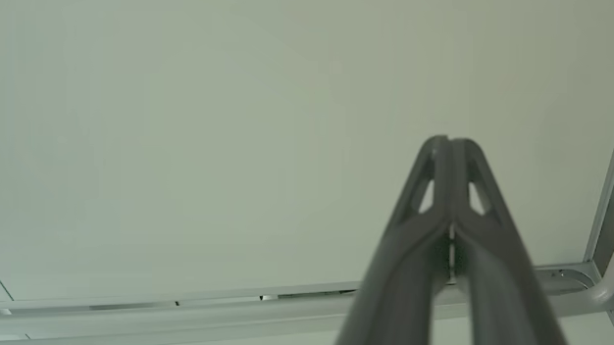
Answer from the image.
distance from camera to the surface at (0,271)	110.3 centimeters.
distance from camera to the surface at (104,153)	89.4 centimeters.
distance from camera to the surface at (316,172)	87.9 centimeters.
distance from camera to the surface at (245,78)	78.3 centimeters.
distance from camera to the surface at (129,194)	94.6 centimeters.
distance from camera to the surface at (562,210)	87.4 centimeters.
